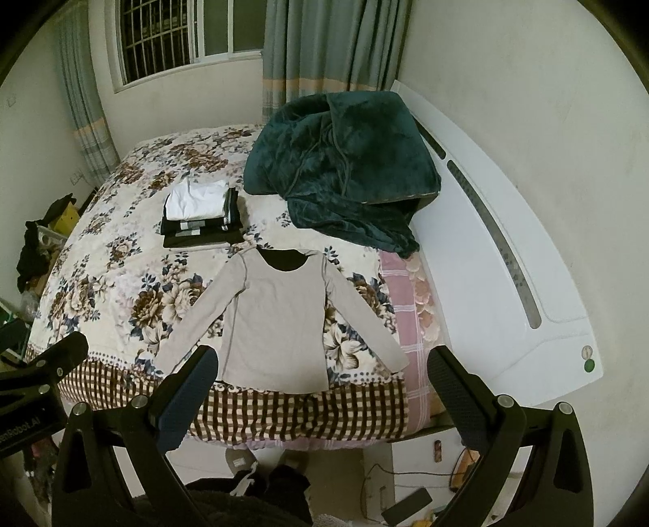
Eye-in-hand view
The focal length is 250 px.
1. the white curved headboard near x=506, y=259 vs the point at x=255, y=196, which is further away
the point at x=255, y=196
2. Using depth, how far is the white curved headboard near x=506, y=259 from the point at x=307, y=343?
61.5 cm
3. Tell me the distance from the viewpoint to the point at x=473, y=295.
69.4 cm
